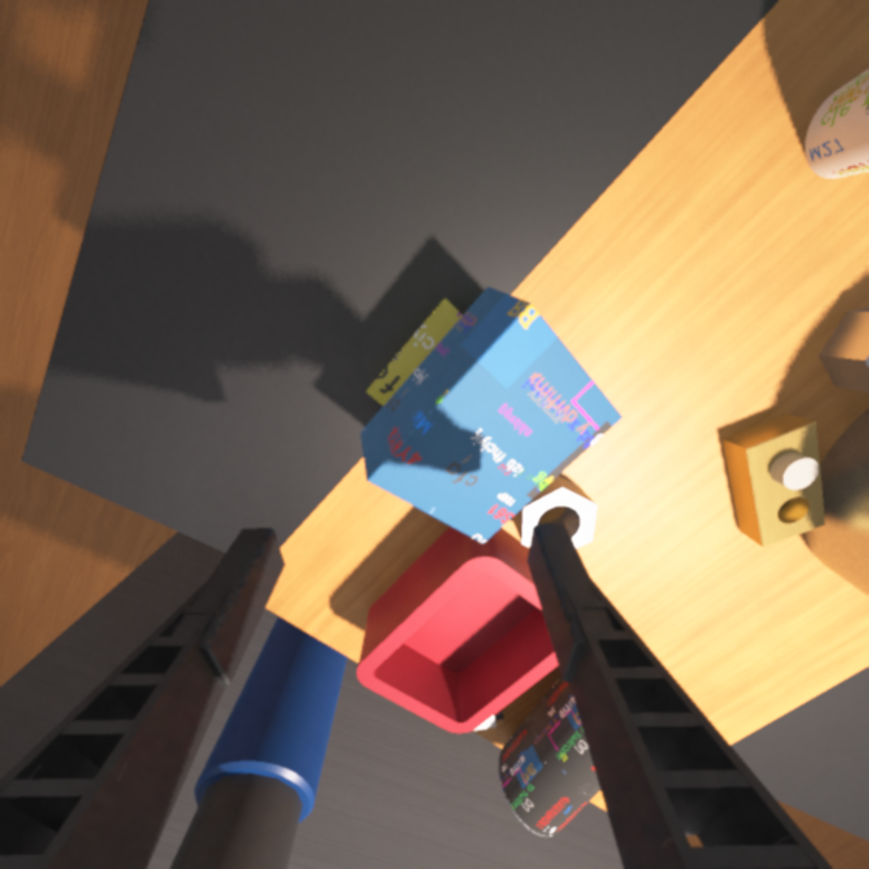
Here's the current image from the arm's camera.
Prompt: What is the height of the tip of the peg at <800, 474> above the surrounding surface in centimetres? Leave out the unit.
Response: 0.7

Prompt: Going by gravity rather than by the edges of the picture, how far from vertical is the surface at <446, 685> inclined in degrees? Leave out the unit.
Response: 0

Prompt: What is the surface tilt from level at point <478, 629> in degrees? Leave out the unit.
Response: 0

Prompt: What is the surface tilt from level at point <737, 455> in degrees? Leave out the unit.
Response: 90

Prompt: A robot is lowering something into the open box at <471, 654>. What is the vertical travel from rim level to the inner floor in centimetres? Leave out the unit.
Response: 3.1

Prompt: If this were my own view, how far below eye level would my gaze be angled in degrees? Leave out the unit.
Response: 71

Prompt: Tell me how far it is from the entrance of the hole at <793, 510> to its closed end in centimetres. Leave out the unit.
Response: 1.0

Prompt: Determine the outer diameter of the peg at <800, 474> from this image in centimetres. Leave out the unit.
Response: 1.7

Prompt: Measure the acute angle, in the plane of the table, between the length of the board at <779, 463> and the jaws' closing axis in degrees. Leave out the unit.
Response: 66

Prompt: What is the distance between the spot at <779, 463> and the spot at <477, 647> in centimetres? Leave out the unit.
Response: 20.4

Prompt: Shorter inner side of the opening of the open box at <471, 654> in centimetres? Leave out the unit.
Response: 6.9

